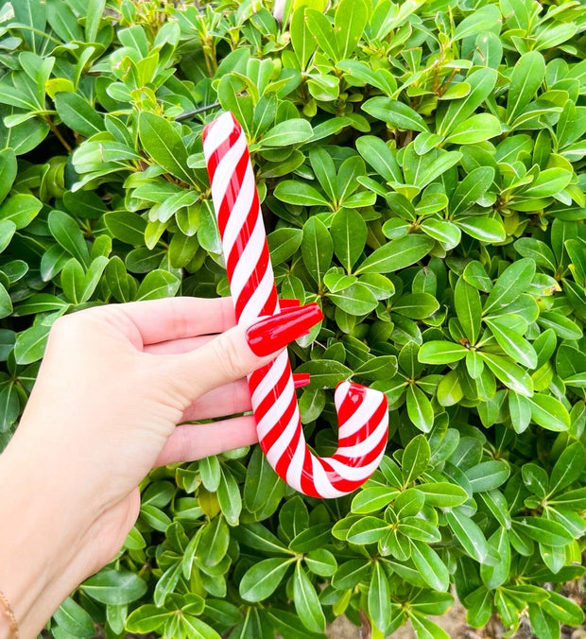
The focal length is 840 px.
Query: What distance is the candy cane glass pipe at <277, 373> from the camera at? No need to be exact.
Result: The candy cane glass pipe at <277, 373> sits about 31 cm away.
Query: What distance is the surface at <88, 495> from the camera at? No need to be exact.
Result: The surface at <88, 495> sits about 29 cm away.
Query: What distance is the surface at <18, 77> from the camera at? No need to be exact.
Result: The surface at <18, 77> sits about 35 cm away.
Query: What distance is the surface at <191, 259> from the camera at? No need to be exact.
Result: The surface at <191, 259> sits about 34 cm away.
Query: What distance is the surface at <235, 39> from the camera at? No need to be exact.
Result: The surface at <235, 39> sits about 36 cm away.
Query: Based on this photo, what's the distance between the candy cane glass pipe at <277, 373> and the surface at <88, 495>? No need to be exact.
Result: About 8 cm apart.
